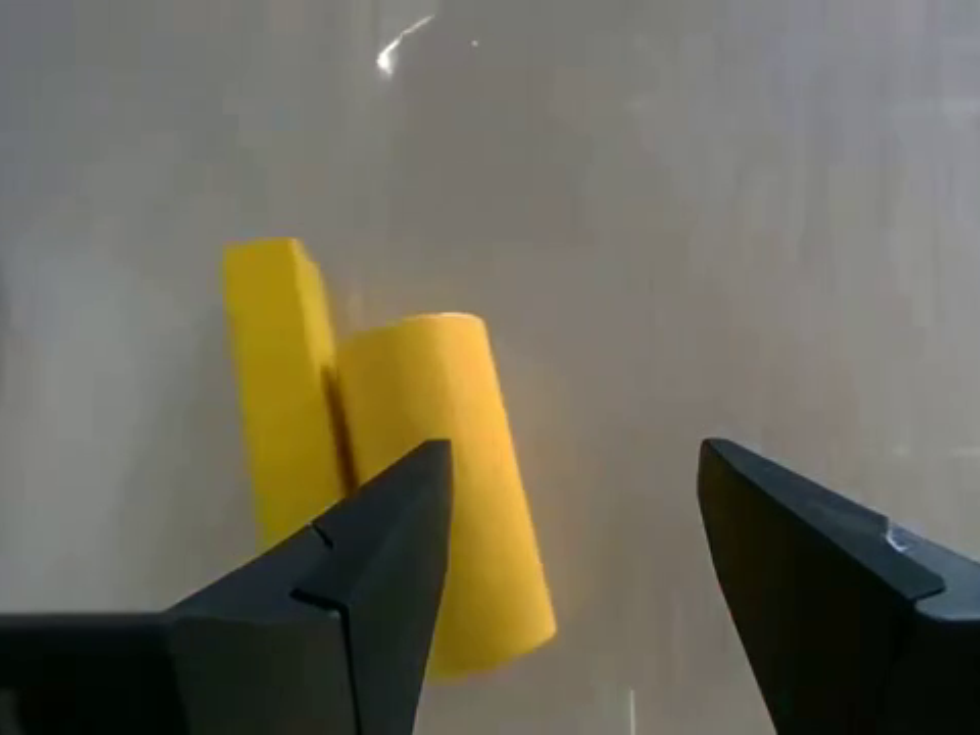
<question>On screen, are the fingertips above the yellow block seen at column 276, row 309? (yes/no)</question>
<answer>No</answer>
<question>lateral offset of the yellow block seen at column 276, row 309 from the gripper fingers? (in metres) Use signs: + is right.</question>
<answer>-0.056</answer>
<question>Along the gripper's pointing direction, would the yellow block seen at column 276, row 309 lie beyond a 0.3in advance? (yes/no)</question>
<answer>Yes</answer>
